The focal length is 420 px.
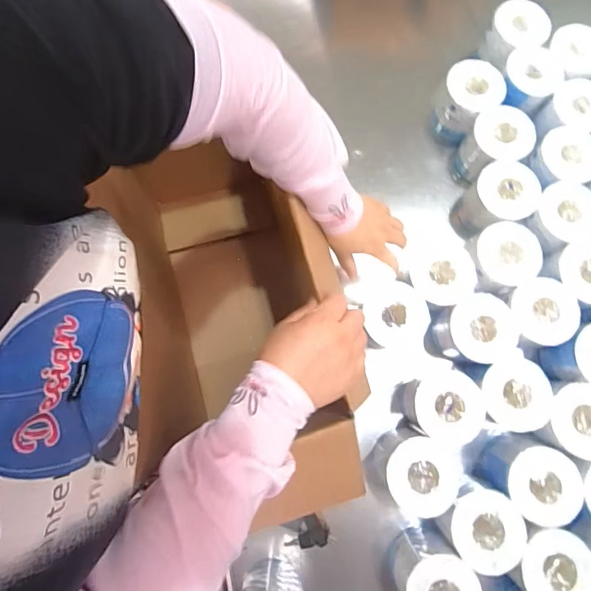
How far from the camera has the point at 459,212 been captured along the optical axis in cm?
77.5

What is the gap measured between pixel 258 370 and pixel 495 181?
0.540 metres

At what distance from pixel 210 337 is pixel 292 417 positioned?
0.414 m

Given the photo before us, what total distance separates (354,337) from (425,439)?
0.304 meters

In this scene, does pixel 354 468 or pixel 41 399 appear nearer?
pixel 41 399

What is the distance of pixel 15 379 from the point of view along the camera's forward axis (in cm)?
20.7

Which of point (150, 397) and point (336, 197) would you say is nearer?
point (336, 197)

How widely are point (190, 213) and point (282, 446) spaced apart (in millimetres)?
519

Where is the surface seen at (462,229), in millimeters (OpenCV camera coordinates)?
(312, -125, 766)

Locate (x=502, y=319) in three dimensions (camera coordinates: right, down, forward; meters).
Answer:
(0.318, 0.035, 0.644)

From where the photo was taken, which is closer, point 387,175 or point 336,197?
point 336,197

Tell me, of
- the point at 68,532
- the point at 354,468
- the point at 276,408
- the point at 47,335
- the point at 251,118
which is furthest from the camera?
the point at 354,468

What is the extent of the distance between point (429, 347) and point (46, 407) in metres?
0.651

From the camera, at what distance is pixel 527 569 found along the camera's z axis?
59.8cm

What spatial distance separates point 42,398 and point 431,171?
854 millimetres

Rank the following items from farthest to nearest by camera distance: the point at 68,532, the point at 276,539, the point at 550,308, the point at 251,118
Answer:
1. the point at 276,539
2. the point at 550,308
3. the point at 251,118
4. the point at 68,532

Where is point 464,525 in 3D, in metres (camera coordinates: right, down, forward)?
(0.232, 0.310, 0.609)

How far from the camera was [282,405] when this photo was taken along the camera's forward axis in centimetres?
37.0

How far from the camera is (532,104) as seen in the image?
71.2cm

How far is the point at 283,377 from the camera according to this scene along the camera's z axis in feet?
1.229

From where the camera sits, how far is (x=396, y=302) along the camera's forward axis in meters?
0.659

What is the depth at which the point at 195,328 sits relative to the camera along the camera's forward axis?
763 millimetres

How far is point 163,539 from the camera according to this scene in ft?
1.110
